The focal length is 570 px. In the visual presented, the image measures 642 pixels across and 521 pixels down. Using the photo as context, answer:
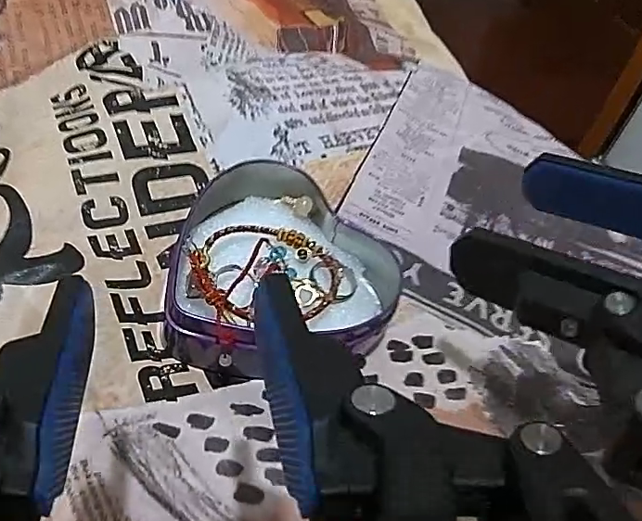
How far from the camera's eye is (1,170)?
0.870 feet

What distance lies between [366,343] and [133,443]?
0.104 m

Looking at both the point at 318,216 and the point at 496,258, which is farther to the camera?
the point at 318,216

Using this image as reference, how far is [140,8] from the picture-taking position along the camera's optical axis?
1.477 feet

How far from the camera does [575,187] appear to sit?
16.7 centimetres

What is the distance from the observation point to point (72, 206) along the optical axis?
25.1 centimetres

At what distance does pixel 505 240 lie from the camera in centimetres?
14.0

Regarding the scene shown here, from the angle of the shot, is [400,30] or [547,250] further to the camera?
[400,30]

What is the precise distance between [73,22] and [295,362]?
1.469 feet

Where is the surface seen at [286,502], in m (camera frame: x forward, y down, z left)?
(0.196, 0.089, 0.008)

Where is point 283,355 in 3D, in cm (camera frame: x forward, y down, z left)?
(10.3, 1.7, 0.6)

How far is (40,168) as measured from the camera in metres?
0.256

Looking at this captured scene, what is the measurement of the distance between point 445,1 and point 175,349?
197.2 centimetres

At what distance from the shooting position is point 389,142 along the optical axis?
1.152 ft

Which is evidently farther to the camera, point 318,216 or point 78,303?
point 318,216

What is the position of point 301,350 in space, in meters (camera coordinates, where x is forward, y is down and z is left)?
(0.102, 0.016, 0.003)

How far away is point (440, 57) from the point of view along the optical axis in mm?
642

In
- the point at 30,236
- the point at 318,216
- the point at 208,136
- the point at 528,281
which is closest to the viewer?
the point at 528,281

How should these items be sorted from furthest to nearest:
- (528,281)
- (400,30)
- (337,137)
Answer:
(400,30) → (337,137) → (528,281)

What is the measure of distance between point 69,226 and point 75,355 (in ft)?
0.548

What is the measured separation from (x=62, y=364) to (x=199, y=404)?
131 mm

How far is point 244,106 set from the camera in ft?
1.057

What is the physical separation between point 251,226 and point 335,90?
15.2cm
